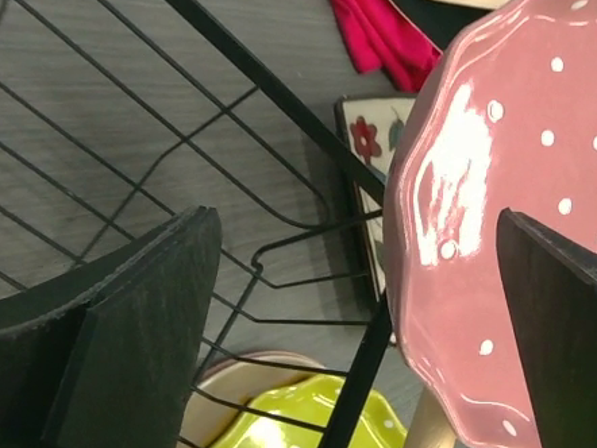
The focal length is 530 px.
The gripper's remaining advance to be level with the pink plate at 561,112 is 2.7 inches.
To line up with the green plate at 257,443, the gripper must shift left.
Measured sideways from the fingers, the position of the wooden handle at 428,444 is 1.0 inches to the right.
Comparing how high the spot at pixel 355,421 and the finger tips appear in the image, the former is lower.
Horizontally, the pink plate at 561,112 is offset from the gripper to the right.
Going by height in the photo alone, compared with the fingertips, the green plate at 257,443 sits lower.
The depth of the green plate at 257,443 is 12.6 inches.
